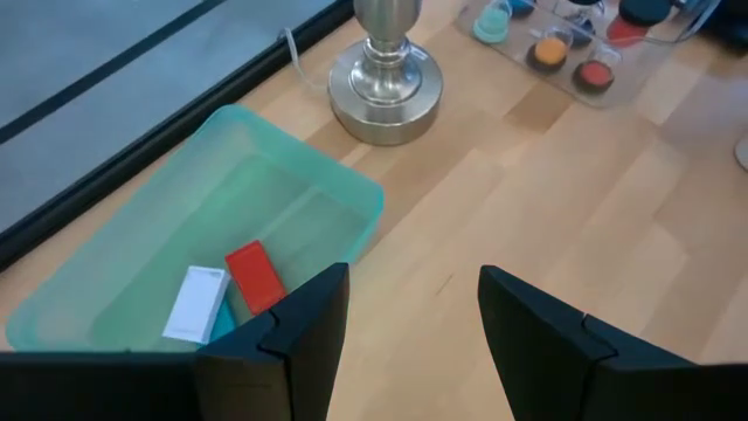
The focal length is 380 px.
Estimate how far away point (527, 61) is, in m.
0.472
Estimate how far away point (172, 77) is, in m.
1.531
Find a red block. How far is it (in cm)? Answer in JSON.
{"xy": [254, 277], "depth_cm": 34.2}
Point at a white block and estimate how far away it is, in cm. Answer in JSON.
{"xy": [195, 305], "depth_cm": 31.6}
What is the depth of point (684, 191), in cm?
40.4
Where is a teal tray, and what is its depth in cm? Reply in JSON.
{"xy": [293, 176], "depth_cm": 40.1}
